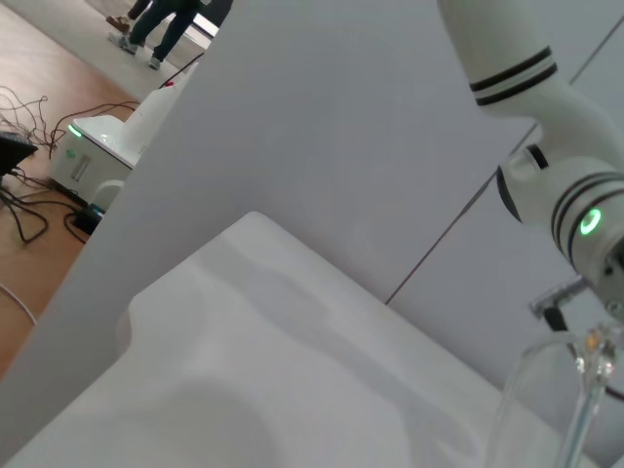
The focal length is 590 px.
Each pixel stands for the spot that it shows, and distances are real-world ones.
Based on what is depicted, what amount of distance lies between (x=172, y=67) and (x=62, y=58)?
940mm

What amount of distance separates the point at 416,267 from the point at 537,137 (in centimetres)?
21.8

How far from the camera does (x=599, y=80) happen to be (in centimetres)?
69.9

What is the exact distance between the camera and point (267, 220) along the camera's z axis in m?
0.756

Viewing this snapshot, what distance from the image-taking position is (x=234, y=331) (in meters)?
0.464

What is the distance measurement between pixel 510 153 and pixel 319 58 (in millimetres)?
263

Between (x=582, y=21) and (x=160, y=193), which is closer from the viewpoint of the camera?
(x=582, y=21)

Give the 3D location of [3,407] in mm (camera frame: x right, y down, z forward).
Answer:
(-482, 262, 911)

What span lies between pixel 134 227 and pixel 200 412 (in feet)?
1.668

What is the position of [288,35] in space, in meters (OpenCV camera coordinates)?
(-0.037, -0.248, 0.733)

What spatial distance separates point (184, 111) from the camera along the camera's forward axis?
0.774 metres

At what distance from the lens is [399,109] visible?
0.734 meters

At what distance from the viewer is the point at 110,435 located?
30.2 cm

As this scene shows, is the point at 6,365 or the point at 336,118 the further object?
the point at 6,365

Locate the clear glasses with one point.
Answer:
(584, 410)

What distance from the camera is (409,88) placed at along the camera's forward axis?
0.726 meters

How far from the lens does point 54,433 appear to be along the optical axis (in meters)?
0.285

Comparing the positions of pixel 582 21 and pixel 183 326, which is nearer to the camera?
pixel 183 326
